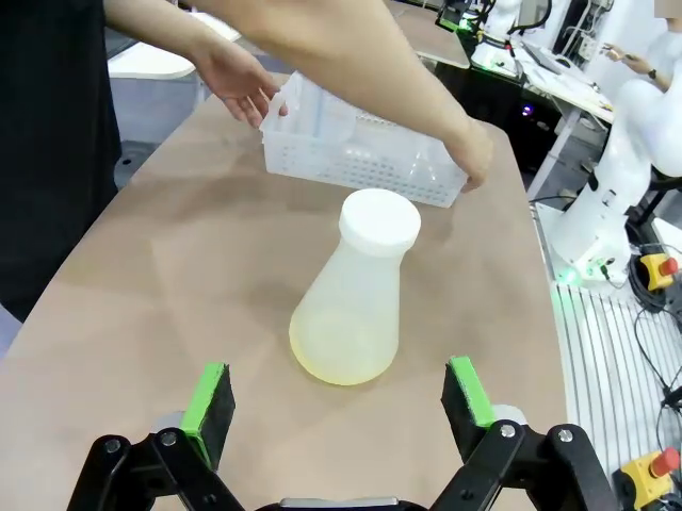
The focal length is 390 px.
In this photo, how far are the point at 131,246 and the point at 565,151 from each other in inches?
132.33

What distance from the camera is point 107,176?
1.489 feet

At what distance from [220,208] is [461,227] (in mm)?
324

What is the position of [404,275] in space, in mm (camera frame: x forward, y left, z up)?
(441, -75, -15)

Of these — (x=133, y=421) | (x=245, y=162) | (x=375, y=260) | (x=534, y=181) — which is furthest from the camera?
(x=534, y=181)

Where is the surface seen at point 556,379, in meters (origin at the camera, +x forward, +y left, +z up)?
(0.372, -0.244, -0.132)

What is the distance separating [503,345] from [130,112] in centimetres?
272.7

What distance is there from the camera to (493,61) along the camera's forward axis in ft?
4.849

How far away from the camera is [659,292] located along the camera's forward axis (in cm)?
68.7

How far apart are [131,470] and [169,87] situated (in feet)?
10.176

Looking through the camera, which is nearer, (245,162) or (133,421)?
(133,421)

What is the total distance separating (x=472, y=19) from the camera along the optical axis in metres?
1.993

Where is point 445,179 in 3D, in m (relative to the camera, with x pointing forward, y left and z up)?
(0.491, -0.142, 0.110)

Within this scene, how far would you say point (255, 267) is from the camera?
0.413 metres

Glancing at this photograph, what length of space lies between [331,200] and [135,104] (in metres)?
2.573

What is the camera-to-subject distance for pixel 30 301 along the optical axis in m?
0.387

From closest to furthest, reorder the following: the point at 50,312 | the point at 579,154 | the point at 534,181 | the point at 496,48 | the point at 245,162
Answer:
the point at 50,312 < the point at 245,162 < the point at 496,48 < the point at 534,181 < the point at 579,154

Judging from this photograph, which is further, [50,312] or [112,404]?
[50,312]

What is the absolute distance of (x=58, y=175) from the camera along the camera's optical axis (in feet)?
1.117

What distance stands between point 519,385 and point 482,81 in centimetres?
158.9

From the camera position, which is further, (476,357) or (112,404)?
(476,357)

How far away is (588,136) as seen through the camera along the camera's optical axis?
10.222 feet

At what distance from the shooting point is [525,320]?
42.2 centimetres
